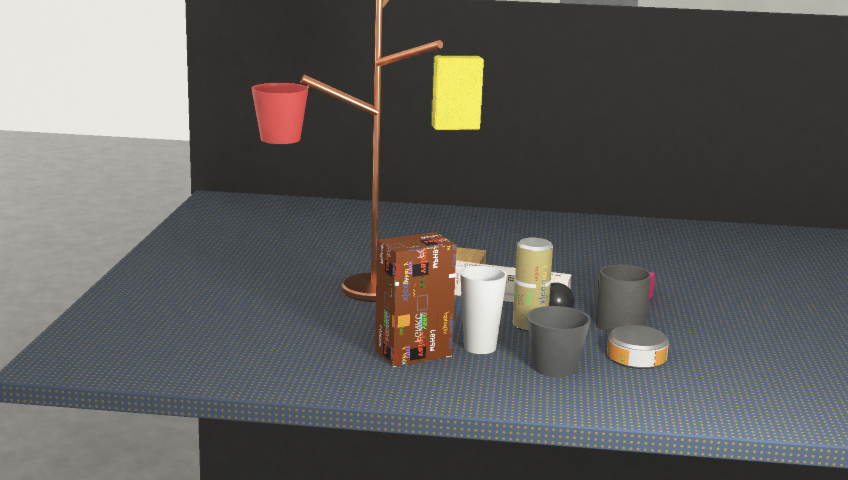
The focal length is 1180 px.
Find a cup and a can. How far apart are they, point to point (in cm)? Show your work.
Cup: at (482, 307), depth ≈ 165.7 cm
Can: at (531, 278), depth ≈ 174.1 cm
Difference across the image ≈ 8.5 cm
Depth difference = 174.1 − 165.7 = 8.4 cm
Straight-line distance = √(difference across the image² + depth difference²) = √(8.5² + 8.4²) = 12.0 cm
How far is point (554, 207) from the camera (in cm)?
237.4
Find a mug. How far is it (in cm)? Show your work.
Position in the image: (622, 296)
Edges: (598, 297), (648, 300)
Apparent size = √((648 − 598)² + (300 − 297)²) = 50 px
Actual size ≈ 7.4 cm
Distance = focal length × actual size ÷ apparent size = 1180 × 7.4 ÷ 50 = 174.6 cm
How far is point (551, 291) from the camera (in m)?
1.80
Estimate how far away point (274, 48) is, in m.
2.34
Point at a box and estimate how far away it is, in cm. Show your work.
Position in the image: (415, 298)
Edges: (413, 363), (417, 235)
Apparent size = √((417 − 413)² + (363 − 235)²) = 128 px
Actual size ≈ 17.8 cm
Distance = focal length × actual size ÷ apparent size = 1180 × 17.8 ÷ 128 = 164.1 cm
